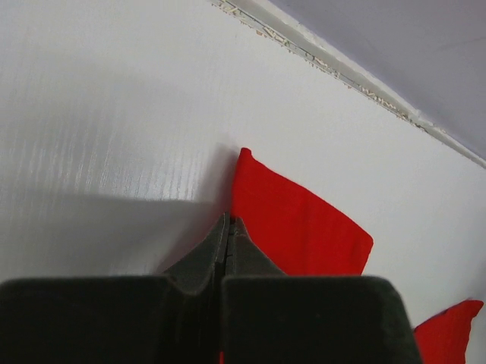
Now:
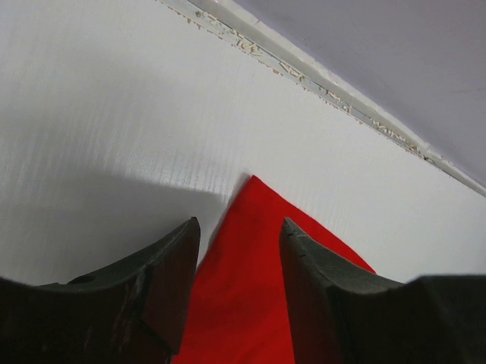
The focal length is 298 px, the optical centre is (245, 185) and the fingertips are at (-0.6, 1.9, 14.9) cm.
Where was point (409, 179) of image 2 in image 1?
[402, 147]
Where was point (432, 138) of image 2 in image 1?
[423, 105]
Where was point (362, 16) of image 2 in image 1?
out of view
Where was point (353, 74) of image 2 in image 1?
[338, 38]
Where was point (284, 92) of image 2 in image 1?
[269, 55]
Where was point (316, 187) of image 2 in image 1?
[307, 156]
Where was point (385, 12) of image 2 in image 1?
out of view
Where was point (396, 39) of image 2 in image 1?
out of view
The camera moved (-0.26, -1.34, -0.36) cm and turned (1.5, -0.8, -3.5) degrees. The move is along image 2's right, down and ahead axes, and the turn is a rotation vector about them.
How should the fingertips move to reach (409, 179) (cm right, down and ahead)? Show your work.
Match in image 1: (402, 147)
Lens distortion: small
Corrected for the turn = (402, 147) rotated by (-1.5, 0.8, 3.5) degrees = (409, 164)
Shift in y = 164 - 179 = -15 px
Pixels from centre = 164 - 185 = -21 px
Depth = (focal length * move down - pixels from centre * move ahead) / shift = (298 * (-1.34) - (-21) * (-0.36)) / (-15) = (-399.32 - 7.56) / (-15) = -406.88 / (-15) = 27.1 cm
Right of the camera ≈ 15.1 cm
Down from the camera ≈ -0.6 cm
Offset = (right, down, depth) - fingertips = (15.1, -0.6, 27.1) - (-0.6, 1.9, 14.9) = (15.7, -2.5, 12.2) cm
Would the fingertips close on that exact spot? no
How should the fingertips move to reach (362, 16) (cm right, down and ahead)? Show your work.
Match in image 1: out of view, so can't triangulate
Depth by eye ≈ 14.7 cm
Right of the camera ≈ 5.9 cm
Down from the camera ≈ -8.5 cm
Offset = (right, down, depth) - fingertips = (5.9, -8.5, 14.7) - (-0.6, 1.9, 14.9) = (6.5, -10.4, -0.2) cm
Would the fingertips close on that exact spot? no
